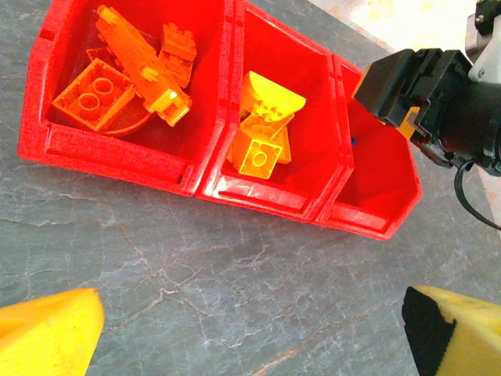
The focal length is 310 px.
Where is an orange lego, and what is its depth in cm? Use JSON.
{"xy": [89, 103], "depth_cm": 21.4}
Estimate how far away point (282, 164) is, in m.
0.340
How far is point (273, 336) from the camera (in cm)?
27.4
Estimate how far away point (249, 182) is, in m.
0.256
